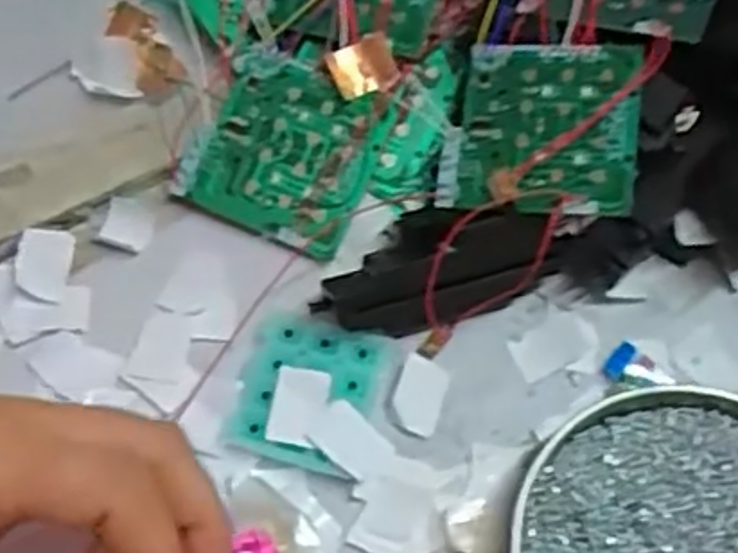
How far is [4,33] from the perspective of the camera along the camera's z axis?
17.77 inches

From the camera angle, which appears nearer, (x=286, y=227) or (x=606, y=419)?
(x=606, y=419)

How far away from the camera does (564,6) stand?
422 millimetres

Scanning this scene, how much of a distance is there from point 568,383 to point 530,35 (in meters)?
0.142

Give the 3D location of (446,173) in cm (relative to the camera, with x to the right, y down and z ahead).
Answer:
(3.1, -4.1, 40.6)

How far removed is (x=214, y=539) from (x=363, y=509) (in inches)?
3.81

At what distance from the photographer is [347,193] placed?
42.1 cm

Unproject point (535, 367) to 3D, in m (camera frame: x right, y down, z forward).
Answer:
(0.067, 0.037, 0.408)

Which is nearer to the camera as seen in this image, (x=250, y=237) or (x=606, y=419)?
(x=606, y=419)

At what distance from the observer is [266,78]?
1.410 feet

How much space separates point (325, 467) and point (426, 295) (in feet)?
0.252

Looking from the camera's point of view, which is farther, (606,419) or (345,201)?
(345,201)

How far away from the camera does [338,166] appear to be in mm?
422

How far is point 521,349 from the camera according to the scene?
0.411 meters

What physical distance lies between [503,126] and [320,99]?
0.079 m

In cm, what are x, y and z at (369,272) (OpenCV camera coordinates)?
(0.0, -0.1, 39.9)

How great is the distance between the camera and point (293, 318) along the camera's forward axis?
39.8cm

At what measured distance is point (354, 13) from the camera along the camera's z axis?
434 millimetres

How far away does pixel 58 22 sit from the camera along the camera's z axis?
17.80 inches

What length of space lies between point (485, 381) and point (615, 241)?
0.076m
